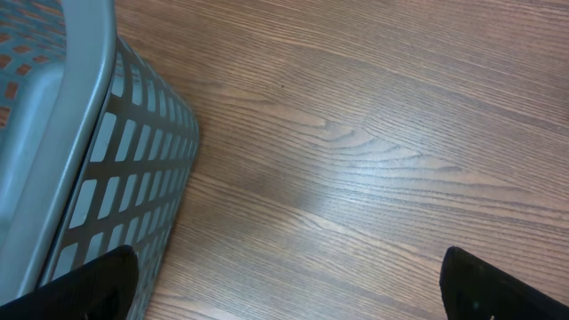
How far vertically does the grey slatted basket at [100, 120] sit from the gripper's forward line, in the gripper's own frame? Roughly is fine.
Up: 1 inch
